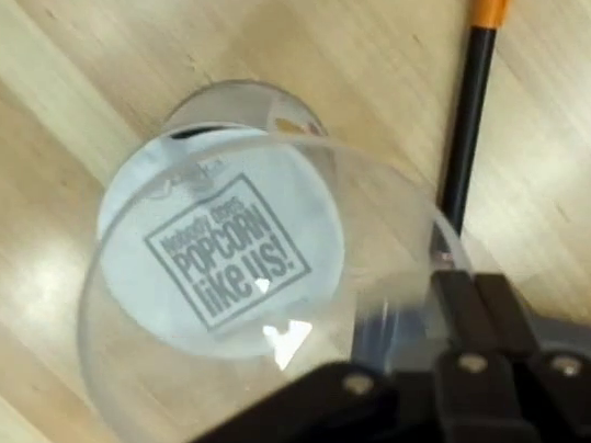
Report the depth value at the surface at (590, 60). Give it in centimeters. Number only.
31.4

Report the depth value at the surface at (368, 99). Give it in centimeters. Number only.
32.2

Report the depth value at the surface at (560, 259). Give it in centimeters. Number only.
33.8

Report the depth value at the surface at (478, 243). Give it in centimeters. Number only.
33.8

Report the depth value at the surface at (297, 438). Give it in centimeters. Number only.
10.4

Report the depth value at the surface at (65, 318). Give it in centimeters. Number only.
35.7

